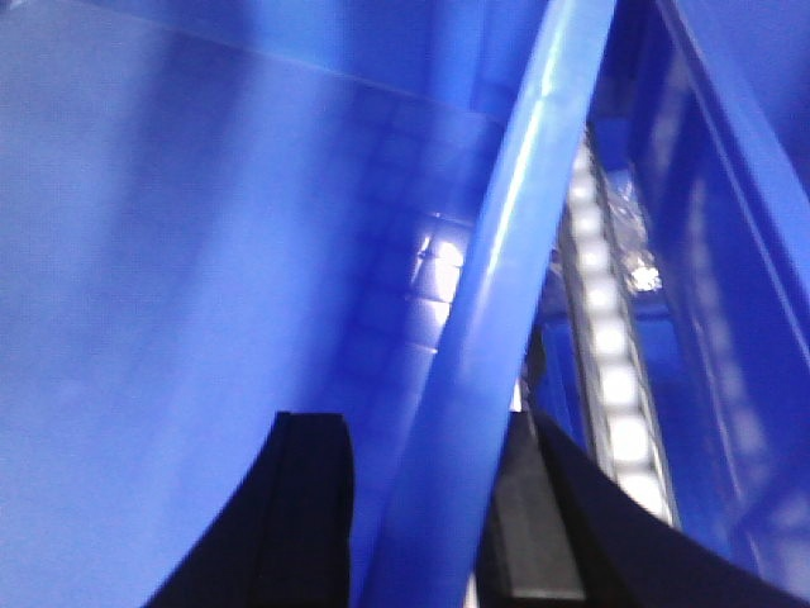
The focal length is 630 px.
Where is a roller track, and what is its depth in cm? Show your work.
Pixel: (608, 367)
Edges: (574, 342), (632, 330)
Size in pixels = sqrt((632 - 574)^2 + (342 - 330)^2) = 59 px
Real size: about 4.1 cm
Depth = focal length * real size / size in pixels = 630 * 4.1 / 59 = 43.8 cm
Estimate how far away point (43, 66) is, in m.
0.350
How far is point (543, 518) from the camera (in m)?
0.092
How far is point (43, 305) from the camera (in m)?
0.287
